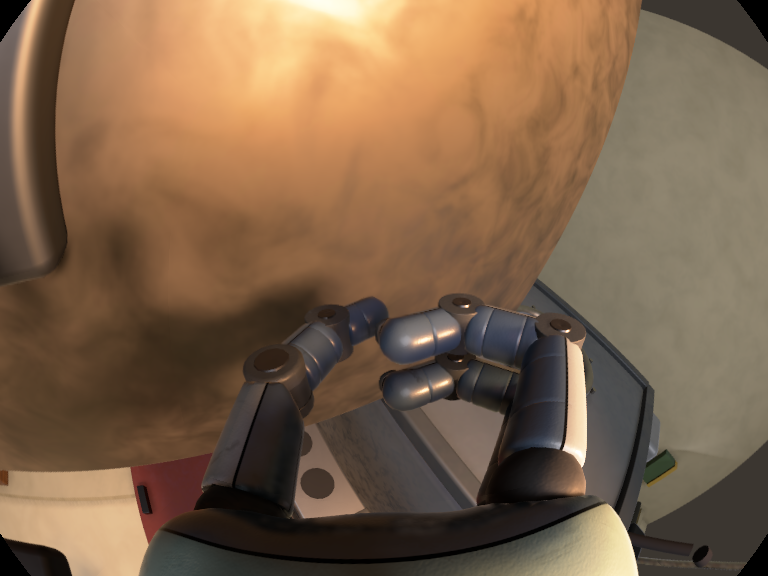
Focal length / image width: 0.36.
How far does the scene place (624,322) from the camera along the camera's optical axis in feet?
4.645

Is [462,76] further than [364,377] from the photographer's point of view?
No

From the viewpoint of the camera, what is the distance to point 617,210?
4.495ft

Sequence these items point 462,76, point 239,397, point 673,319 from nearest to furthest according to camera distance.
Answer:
point 239,397 < point 462,76 < point 673,319

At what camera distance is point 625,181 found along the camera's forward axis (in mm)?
1272

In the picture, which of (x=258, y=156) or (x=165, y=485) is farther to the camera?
(x=165, y=485)

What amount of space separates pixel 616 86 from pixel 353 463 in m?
1.164

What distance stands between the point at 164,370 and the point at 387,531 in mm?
179

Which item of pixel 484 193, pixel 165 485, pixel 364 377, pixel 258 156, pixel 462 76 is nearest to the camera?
pixel 258 156

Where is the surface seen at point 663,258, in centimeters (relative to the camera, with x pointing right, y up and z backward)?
(184.9, 19.5, -113.4)

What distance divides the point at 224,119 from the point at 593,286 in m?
2.207

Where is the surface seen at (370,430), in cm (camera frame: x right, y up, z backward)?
(-3.7, -38.6, -67.6)

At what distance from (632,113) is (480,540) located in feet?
7.798

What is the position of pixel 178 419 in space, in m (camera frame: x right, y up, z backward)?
(-0.169, -0.108, -0.163)

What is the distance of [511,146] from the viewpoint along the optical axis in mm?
181

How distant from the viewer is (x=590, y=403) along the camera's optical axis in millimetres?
732

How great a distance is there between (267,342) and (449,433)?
0.532 m

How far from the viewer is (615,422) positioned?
67.2 centimetres

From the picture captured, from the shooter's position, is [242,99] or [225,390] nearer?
[242,99]

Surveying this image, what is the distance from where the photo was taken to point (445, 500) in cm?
46.1

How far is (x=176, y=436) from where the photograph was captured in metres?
0.172

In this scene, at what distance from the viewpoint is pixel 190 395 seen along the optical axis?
15.7 centimetres

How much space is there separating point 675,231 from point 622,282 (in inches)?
21.81
